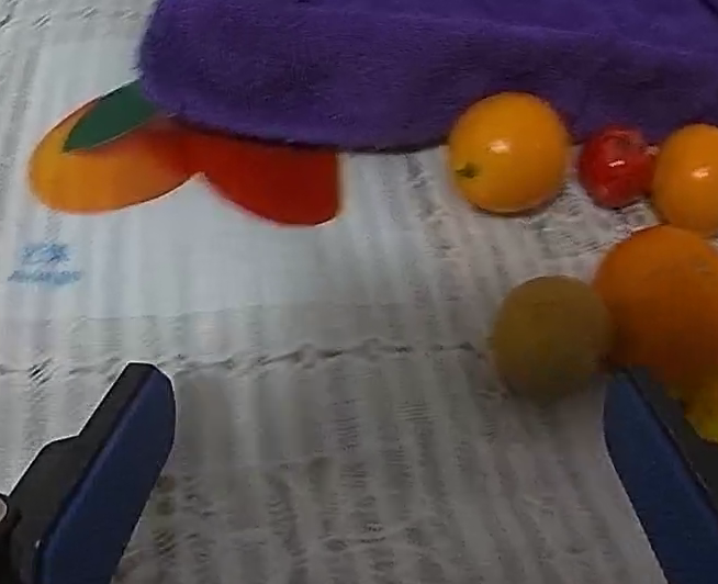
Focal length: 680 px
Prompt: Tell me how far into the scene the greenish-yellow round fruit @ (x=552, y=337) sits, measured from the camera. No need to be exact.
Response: 14 centimetres.

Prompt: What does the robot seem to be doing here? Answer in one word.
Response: Grasping

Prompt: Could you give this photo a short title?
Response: Gripper Reaching Toward Colourful Fruit

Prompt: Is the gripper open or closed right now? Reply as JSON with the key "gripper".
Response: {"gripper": "open"}

